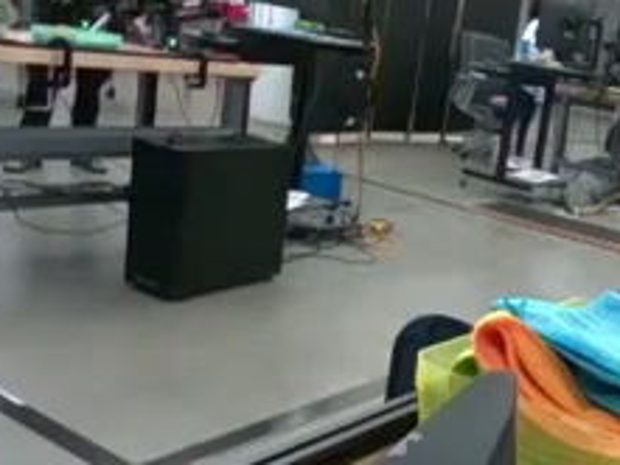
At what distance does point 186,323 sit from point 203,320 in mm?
66

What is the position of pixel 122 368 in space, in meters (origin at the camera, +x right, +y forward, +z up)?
(-0.533, 2.918, -0.408)

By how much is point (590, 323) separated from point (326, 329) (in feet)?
9.060

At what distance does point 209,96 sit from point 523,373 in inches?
153.48

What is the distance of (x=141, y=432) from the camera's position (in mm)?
2513

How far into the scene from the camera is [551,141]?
18.243 ft

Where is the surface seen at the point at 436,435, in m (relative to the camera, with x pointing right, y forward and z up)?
(0.012, 0.085, -0.019)

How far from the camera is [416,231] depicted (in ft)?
15.936

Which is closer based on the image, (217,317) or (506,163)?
(217,317)

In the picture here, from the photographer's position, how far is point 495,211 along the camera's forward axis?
5.290 m

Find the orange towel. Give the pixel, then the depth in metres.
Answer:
(548, 393), 0.543 metres

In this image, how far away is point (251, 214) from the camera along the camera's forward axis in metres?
3.726

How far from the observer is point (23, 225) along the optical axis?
4.325 metres

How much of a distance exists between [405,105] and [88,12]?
7.870ft

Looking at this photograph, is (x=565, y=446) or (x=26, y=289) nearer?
(x=565, y=446)

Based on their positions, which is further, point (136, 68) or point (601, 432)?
point (136, 68)

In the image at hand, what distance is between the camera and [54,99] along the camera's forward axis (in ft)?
12.747

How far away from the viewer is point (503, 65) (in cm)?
555.9
